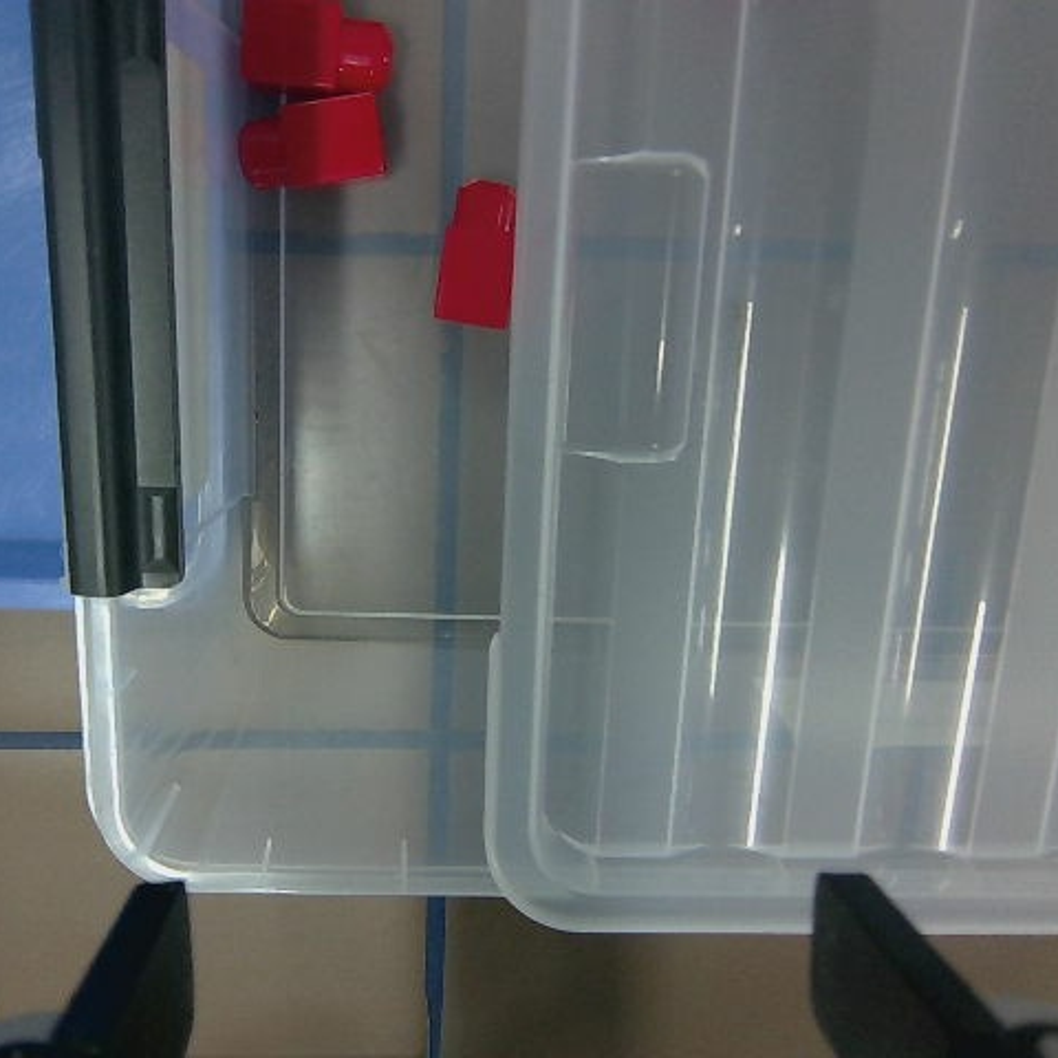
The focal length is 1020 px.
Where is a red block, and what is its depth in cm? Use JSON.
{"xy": [477, 263], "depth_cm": 41.3}
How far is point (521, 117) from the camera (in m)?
0.434
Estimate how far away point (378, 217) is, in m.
0.442
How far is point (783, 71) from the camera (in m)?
0.432
